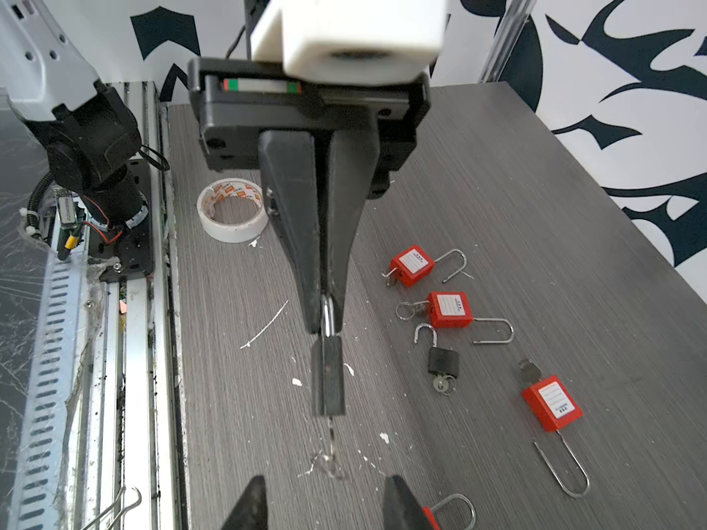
The horizontal and vertical correction to target the black padlock at (326, 376) is 1 millimetre to the right and 6 millimetres up.
Only counting the approach direction, the black padlock at (326, 376) is forward of the fingertip plane by 39 millimetres.
